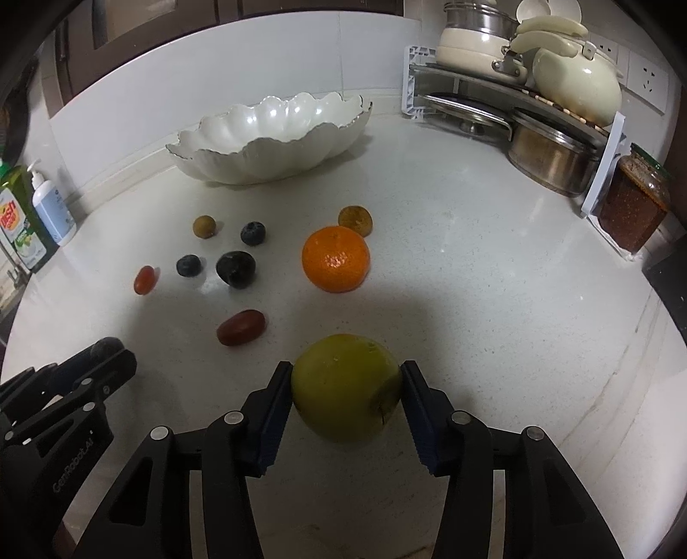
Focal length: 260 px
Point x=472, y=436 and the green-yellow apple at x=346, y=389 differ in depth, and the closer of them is point x=472, y=436.
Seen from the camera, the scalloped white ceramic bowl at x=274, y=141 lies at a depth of 8.1 inches.
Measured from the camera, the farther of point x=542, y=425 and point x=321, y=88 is point x=321, y=88.
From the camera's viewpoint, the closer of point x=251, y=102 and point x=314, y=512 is point x=314, y=512.
